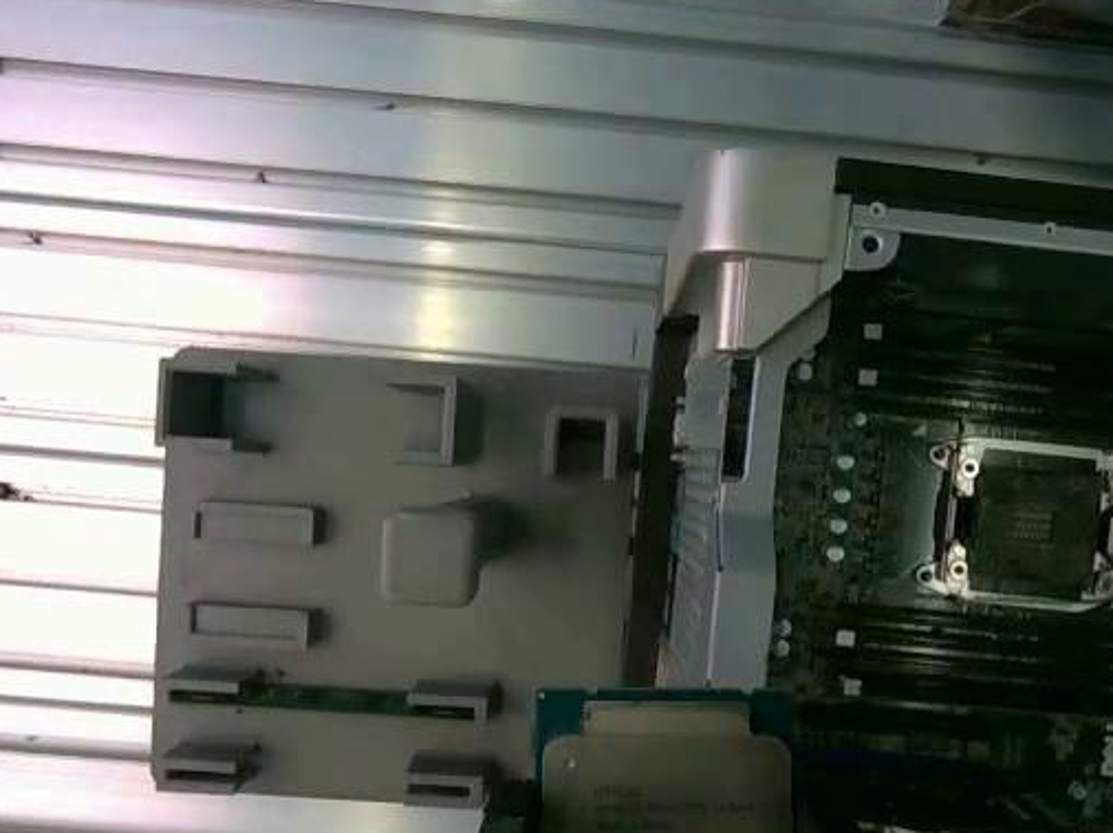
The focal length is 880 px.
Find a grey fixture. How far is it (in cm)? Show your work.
Position in the image: (331, 578)
Edges: (159, 572), (628, 587)
Apparent size = √((628 − 159)² + (587 − 572)²) = 469 px
Physical size ≈ 21.7 cm
Distance from the camera = focal length × physical size / apparent size = 880 × 21.7 / 469 = 40.7 cm
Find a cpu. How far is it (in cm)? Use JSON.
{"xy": [664, 831], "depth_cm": 14.8}
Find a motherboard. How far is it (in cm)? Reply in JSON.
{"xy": [1056, 690], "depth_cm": 40.2}
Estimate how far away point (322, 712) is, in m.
0.406
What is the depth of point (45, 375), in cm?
40.6
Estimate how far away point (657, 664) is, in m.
0.395
